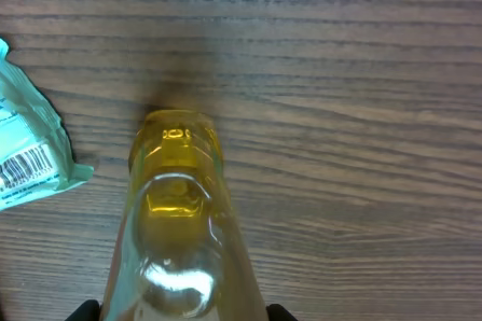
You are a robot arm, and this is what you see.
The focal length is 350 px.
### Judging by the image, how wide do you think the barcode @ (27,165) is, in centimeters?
1.3 cm.

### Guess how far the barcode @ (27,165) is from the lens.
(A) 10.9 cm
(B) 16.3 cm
B

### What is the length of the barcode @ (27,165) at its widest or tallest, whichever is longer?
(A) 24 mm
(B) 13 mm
A

